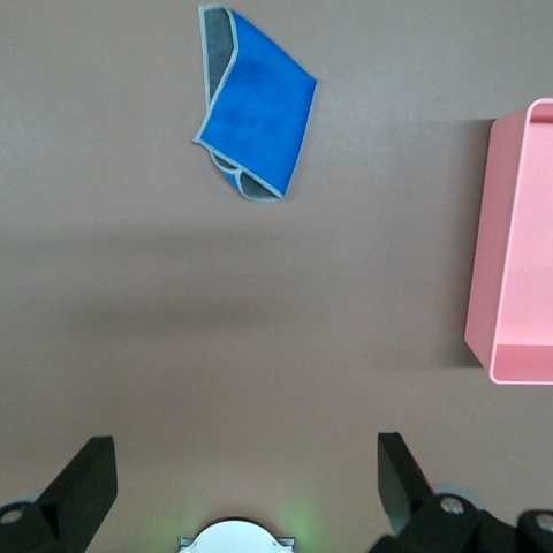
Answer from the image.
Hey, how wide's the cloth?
Looks like 0.13 m.
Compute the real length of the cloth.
That's around 0.20 m.
